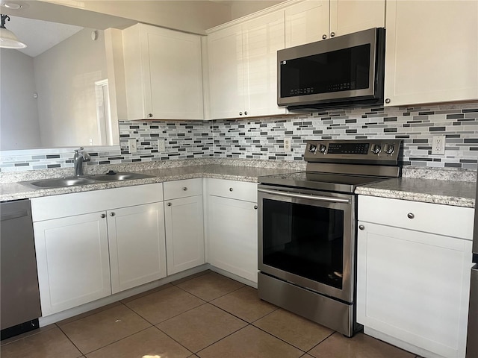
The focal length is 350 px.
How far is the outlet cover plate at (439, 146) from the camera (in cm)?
208.2
